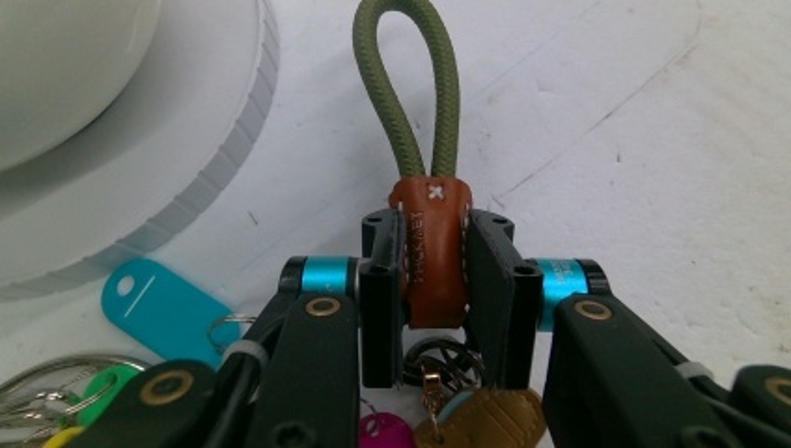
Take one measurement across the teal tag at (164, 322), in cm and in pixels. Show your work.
True span: about 2.1 cm
Edges: (150, 347), (189, 284)
Apparent span = sqrt((189 - 150)^2 + (347 - 284)^2) = 74 px
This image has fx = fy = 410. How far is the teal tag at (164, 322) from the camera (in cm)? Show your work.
Distance from the camera = focal length * true span / apparent span = 410 * 2.1 / 74 = 11.6 cm
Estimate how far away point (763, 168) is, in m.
0.14
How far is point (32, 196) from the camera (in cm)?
12.4
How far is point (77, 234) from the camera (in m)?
0.12
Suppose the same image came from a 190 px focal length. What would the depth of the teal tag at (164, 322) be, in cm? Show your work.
Distance from the camera = focal length * true span / apparent span = 190 * 2.1 / 74 = 5.4 cm
